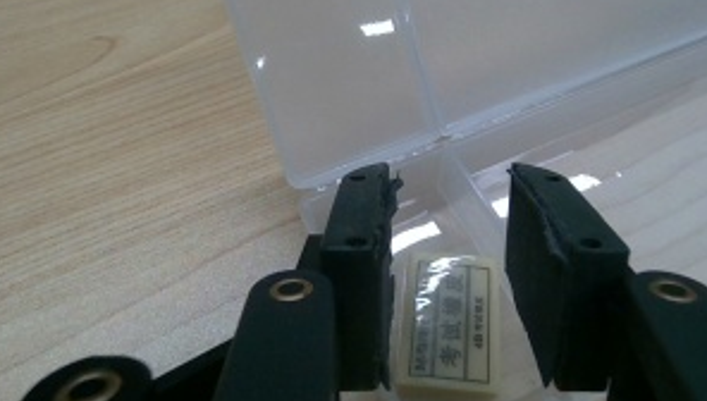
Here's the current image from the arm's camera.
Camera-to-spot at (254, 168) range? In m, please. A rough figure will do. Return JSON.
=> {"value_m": 0.16}
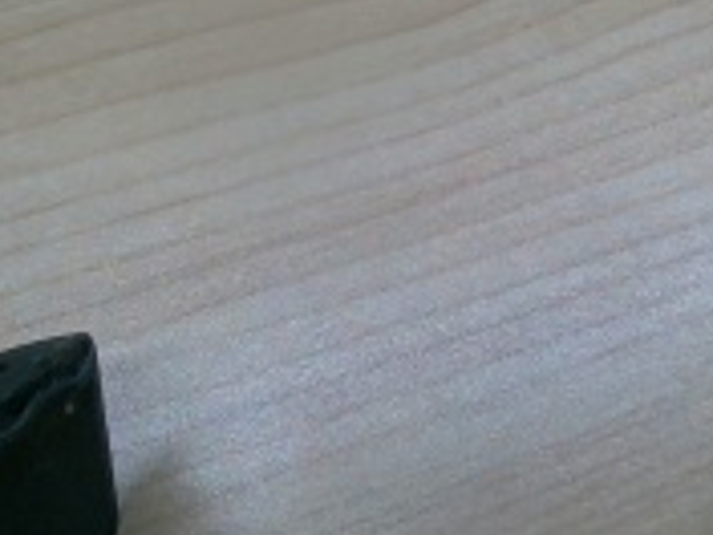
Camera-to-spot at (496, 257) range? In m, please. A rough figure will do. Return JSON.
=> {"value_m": 0.11}
